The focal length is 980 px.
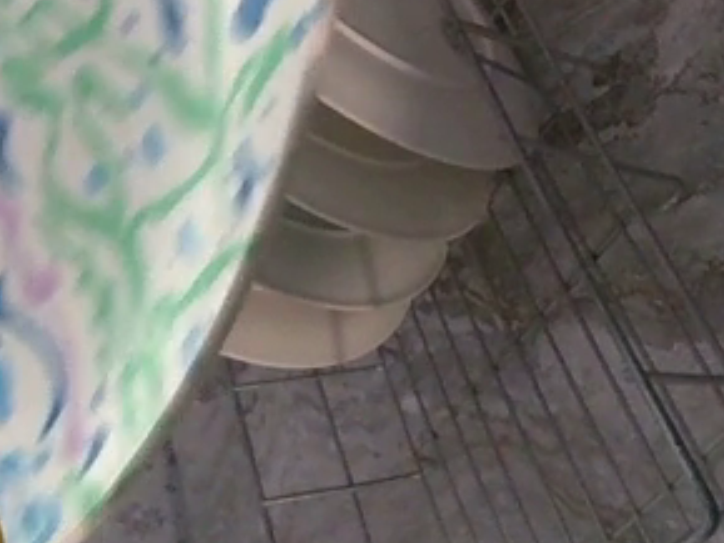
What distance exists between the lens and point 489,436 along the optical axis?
598mm

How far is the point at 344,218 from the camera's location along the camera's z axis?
44.4 centimetres

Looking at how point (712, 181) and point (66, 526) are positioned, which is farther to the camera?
point (712, 181)

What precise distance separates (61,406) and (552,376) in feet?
1.458

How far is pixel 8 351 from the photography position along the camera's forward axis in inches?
5.21

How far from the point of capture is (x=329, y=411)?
765 millimetres

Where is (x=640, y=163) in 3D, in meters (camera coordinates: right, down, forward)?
(0.141, -0.054, 0.483)

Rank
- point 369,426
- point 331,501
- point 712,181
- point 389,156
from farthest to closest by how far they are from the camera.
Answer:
point 331,501
point 369,426
point 389,156
point 712,181

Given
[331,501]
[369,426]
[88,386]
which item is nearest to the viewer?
[88,386]

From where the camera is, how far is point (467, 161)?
43.1 centimetres

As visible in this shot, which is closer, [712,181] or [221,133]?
[221,133]

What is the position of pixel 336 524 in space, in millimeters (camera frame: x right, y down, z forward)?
(-16, 187, 764)

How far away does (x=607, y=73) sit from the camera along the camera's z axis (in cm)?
50.1

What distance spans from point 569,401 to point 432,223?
132 mm

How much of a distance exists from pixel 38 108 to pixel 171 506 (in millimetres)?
1032

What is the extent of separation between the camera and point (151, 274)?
11.5cm

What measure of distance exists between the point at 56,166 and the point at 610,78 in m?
0.423

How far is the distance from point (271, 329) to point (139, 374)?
39.8cm

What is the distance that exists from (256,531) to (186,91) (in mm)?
826

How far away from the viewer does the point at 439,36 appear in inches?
18.55

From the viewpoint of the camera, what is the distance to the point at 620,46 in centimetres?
49.3

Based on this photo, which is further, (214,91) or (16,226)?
(16,226)

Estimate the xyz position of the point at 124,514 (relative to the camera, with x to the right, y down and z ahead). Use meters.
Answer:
(-0.243, 0.249, 1.080)
